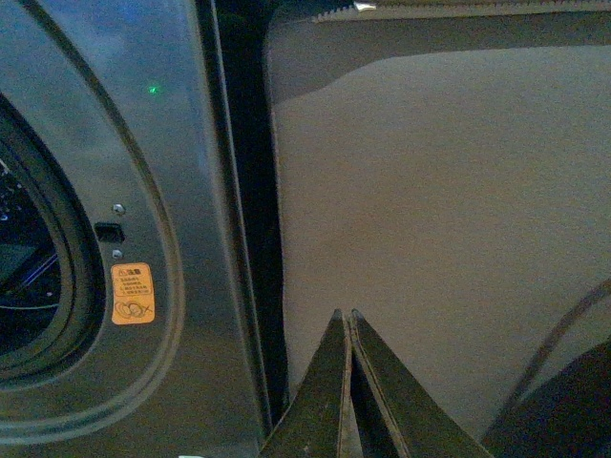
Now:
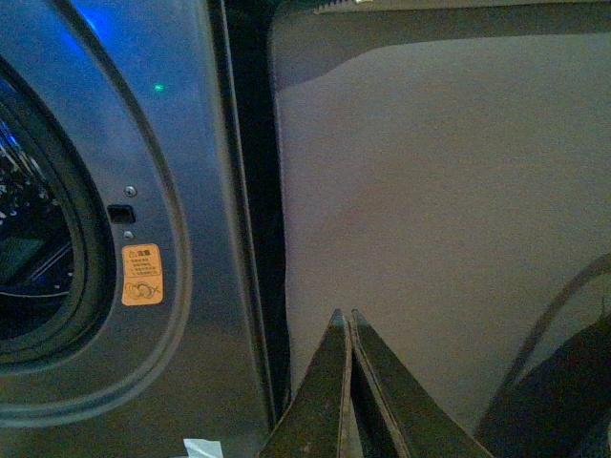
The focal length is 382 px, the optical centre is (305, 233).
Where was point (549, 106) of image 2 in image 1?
[560, 118]
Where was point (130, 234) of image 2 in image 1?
[119, 253]
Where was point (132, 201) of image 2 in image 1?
[120, 220]
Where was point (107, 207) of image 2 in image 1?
[94, 225]
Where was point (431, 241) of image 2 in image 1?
[435, 255]
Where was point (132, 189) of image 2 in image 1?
[120, 207]
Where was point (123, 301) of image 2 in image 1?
[113, 321]
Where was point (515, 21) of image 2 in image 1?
[527, 29]
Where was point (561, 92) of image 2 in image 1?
[574, 103]
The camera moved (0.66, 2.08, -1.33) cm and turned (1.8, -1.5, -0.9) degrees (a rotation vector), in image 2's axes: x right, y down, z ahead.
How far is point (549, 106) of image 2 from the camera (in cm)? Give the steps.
Same point in image 1: (560, 118)
Lens distortion: small
Without the rotation = (560, 118) rotated by (-1.8, 1.5, 0.9) degrees = (574, 133)
Parallax in y = 133 − 106 = 27 px
Pixels from centre = 133 − 233 = -100 px
Depth = (focal length × move down − pixels from centre × move ahead) / parallax = (382 × 2.08 − (-100) × (-1.33)) / 27 = (794.56 − 133) / 27 = 661.56 / 27 = 24.5 cm
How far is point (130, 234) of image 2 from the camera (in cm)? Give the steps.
Same point in image 1: (119, 253)
Lens distortion: small
Without the rotation = (119, 253) rotated by (-1.8, 1.5, 0.9) degrees = (130, 262)
Parallax in y = 262 − 234 = 28 px
Pixels from centre = 262 − 233 = 29 px
Depth = (focal length × move down − pixels from centre × move ahead) / parallax = (382 × 2.08 − 29 × (-1.33)) / 28 = (794.56 − (-38.57)) / 28 = 833.13 / 28 = 29.8 cm
